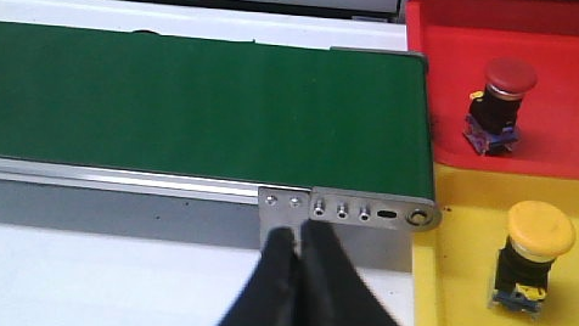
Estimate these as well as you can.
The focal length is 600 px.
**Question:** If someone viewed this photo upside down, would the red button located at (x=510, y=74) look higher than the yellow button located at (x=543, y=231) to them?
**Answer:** no

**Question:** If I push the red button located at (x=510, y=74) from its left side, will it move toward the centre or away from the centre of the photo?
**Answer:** away from the centre

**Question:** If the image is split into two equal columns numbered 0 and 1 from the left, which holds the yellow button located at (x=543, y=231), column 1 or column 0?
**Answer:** column 1

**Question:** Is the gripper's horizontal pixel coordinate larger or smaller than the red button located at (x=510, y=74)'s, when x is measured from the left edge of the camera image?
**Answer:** smaller

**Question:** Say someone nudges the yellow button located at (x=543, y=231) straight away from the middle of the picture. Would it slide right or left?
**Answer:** right

